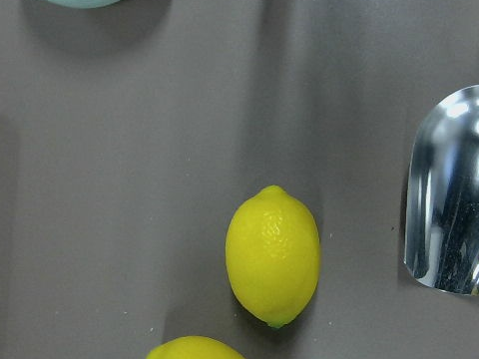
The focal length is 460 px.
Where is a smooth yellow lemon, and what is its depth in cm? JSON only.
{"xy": [271, 235], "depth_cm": 29.0}
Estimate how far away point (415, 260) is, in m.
0.329
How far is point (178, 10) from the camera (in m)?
0.387
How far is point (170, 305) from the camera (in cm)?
35.2
